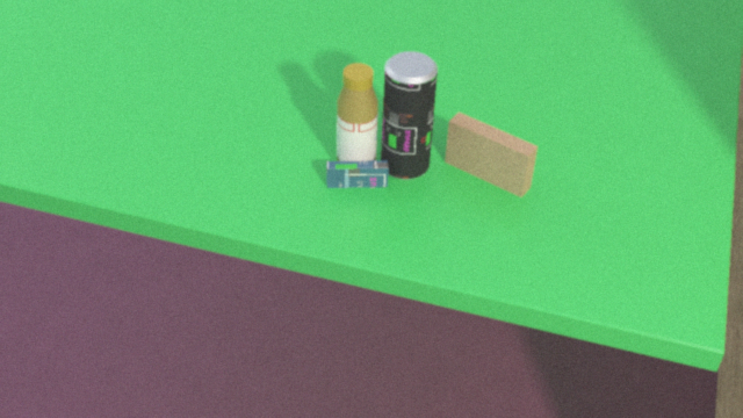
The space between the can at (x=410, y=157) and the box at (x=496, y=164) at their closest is 18 mm.
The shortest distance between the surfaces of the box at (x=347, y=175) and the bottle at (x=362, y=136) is 5 mm.
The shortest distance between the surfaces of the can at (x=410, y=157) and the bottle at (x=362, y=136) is 5 mm.
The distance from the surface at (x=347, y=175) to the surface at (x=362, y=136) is 45 mm.
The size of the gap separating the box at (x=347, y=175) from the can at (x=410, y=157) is 4 mm.
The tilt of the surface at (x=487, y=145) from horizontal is 89 deg.
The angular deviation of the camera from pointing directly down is 47 deg.
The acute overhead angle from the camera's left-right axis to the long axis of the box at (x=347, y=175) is 3 deg.
